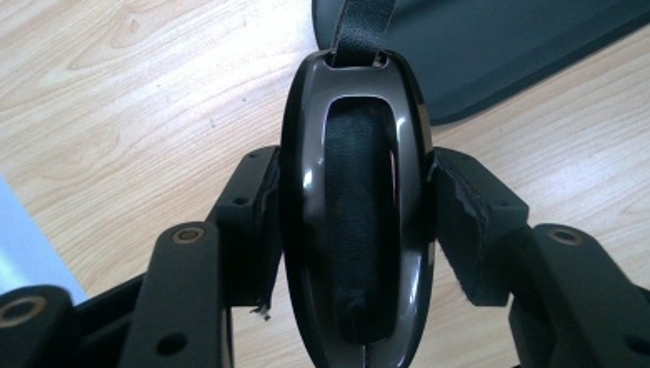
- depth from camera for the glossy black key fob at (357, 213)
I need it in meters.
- 0.101 m
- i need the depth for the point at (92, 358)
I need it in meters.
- 0.064 m
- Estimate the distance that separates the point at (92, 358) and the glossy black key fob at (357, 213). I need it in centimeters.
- 6.6 cm
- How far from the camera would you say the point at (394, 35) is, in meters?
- 0.262 m
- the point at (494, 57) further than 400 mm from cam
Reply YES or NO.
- NO
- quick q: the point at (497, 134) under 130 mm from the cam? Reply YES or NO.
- NO
